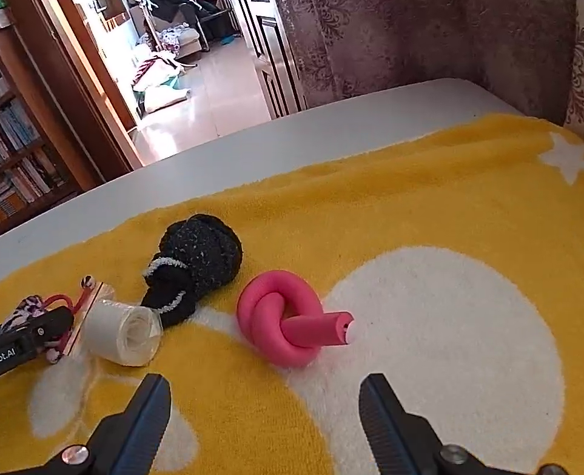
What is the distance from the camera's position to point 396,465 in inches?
2.99

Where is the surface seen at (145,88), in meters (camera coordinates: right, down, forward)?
(-1.181, -1.280, 2.771)

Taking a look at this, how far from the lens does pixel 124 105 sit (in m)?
2.422

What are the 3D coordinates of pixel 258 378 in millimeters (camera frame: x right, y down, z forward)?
(-17, 75, 188)

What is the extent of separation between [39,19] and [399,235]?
1630 millimetres

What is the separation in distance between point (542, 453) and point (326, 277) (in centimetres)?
16.1

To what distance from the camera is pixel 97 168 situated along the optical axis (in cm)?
155.5

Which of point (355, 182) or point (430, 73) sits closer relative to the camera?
point (355, 182)

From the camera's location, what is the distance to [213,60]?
3.584 meters

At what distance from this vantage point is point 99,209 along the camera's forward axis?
0.403 metres

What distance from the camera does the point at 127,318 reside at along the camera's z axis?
19.8 cm

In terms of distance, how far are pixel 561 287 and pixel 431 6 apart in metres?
0.364

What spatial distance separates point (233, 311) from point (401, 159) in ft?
0.583

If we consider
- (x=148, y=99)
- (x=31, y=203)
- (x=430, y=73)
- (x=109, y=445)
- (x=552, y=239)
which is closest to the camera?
(x=109, y=445)

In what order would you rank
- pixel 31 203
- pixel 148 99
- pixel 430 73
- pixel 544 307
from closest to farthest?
pixel 544 307, pixel 430 73, pixel 31 203, pixel 148 99

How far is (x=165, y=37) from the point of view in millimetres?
3420

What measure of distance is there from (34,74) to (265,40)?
953 mm

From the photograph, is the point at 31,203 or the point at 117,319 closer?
the point at 117,319

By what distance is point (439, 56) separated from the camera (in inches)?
16.60

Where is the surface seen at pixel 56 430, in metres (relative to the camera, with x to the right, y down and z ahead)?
(-0.155, 0.123, 0.185)

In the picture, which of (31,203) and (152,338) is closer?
(152,338)

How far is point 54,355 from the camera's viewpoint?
0.229 m

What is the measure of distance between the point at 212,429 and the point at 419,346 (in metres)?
0.117
